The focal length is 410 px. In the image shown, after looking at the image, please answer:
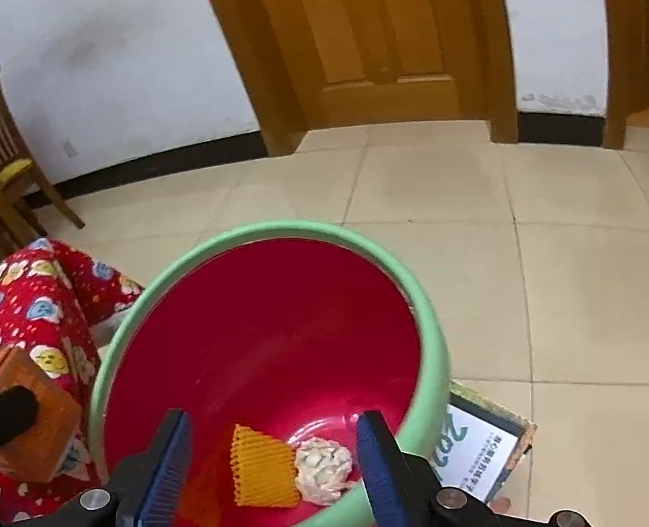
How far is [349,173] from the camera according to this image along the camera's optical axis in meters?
1.429

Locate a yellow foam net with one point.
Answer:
(262,474)

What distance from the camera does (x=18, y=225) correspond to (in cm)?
126.0

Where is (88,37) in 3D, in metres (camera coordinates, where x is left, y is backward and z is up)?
(0.973, -1.385, 1.031)

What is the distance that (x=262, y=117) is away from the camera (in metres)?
1.551

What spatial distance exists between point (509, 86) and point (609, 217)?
551 millimetres

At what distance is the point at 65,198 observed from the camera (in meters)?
2.095

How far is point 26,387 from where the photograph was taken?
0.130m

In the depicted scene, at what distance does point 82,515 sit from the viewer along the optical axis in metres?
0.057

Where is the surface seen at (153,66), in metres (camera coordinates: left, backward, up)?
(0.676, -1.471, 0.842)

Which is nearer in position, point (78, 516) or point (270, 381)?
point (78, 516)

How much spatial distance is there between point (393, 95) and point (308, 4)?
49.7cm

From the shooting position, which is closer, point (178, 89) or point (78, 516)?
point (78, 516)

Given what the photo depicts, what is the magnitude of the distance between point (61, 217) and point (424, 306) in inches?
88.71

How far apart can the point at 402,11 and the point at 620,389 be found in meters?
1.382

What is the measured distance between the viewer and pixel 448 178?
1.271m

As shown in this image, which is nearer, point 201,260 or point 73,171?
point 201,260

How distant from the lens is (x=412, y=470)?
0.279ft
